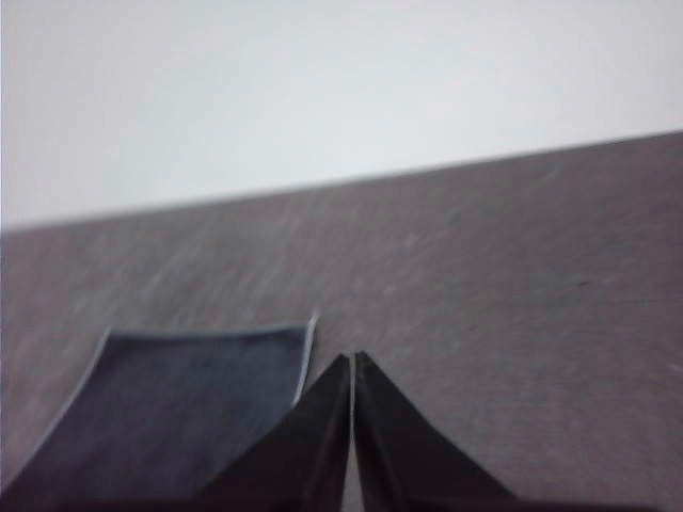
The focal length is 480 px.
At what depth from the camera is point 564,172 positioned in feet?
2.03

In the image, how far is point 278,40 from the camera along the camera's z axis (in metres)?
0.66

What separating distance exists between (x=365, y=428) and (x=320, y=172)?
2.260 ft

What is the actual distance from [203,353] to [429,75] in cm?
45.6

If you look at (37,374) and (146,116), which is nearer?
(37,374)

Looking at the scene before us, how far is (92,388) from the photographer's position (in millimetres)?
503

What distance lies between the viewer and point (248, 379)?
1.514 feet

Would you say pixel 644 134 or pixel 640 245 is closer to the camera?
pixel 640 245

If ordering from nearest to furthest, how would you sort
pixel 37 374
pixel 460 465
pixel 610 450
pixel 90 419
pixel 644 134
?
pixel 460 465, pixel 610 450, pixel 90 419, pixel 37 374, pixel 644 134

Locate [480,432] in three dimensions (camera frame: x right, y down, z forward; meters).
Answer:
(0.096, 0.132, 0.359)

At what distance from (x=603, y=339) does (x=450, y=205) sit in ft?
0.89

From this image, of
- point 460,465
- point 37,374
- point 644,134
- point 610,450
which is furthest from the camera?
point 644,134

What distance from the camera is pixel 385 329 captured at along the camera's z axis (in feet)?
1.54

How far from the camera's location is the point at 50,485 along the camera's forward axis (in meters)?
0.41

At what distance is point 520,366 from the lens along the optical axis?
39.7cm

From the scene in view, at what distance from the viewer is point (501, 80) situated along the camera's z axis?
63.8cm

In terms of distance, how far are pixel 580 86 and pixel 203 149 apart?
0.56m

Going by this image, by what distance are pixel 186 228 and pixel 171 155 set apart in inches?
5.23

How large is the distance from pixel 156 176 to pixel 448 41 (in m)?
0.52

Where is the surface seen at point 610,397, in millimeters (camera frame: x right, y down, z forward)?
(191, 105, 356)

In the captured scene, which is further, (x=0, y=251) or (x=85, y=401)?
(x=0, y=251)

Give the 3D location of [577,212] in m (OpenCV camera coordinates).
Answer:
(0.255, -0.047, 0.544)

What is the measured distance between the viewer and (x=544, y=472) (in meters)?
0.33
